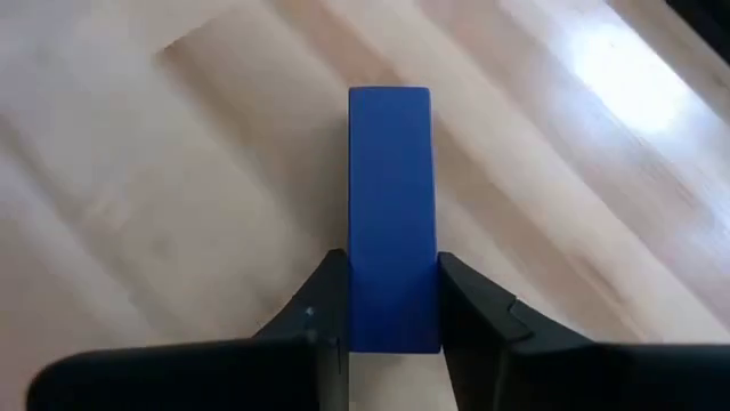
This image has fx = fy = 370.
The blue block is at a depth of 4 inches.
